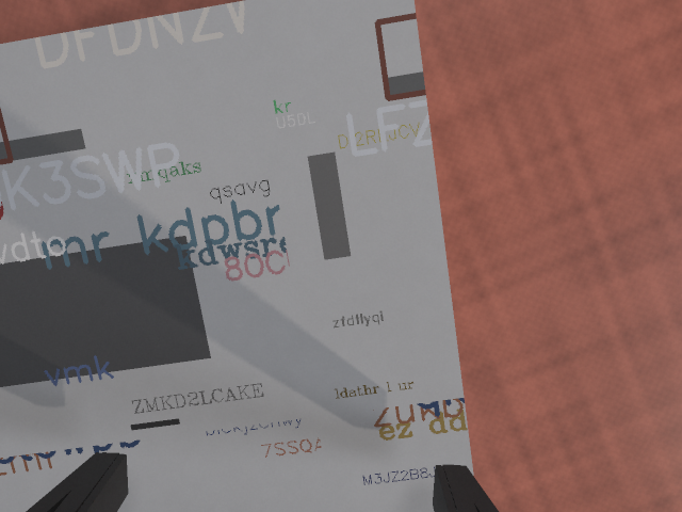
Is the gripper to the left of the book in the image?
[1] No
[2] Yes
[1] No
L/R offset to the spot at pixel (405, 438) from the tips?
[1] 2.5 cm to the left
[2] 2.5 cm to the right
[2] 2.5 cm to the right
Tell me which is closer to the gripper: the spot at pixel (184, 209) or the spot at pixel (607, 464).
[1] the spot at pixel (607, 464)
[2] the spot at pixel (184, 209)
[2] the spot at pixel (184, 209)
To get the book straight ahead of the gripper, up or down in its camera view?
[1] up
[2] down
[1] up
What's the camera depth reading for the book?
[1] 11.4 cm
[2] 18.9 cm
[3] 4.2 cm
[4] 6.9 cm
[1] 11.4 cm
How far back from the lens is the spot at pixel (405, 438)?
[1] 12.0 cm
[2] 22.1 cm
[1] 12.0 cm
